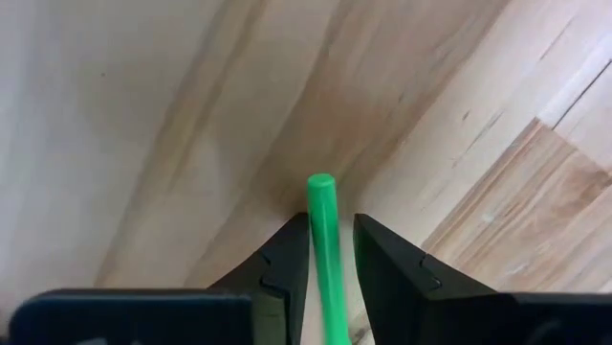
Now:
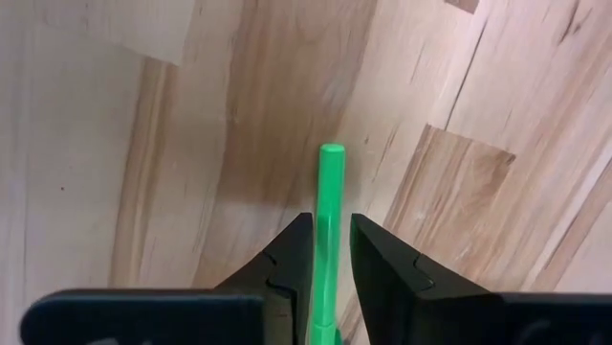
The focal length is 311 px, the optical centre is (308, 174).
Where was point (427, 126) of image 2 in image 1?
[535, 120]
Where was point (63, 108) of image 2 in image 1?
out of view
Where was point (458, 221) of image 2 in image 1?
[525, 234]
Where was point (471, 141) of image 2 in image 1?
[575, 150]
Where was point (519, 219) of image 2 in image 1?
[589, 251]
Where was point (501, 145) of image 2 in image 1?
[604, 164]
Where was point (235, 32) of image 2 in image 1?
out of view
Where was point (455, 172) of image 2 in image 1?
[544, 179]
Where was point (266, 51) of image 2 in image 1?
out of view
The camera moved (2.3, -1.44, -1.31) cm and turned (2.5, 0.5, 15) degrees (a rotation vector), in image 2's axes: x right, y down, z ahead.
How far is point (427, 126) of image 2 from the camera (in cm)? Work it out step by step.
Same point in image 1: (535, 120)
Lens distortion: small
With the camera's turn undone = (535, 120) rotated by (-2.5, -0.5, -15) degrees = (509, 79)
Disparity in x = 509 - 427 = 82 px
Pixels from centre = 509 - 308 = 201 px
Depth = (focal length * move right - pixels from centre * move ahead) / disparity = (311 * 2.3 - 201 * (-1.31)) / 82 = (715.3 - (-263.31)) / 82 = 978.61 / 82 = 11.9 cm
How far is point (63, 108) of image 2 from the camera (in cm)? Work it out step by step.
Same point in image 1: out of view, so can't triangulate
Estimated depth ≈ 9.8 cm
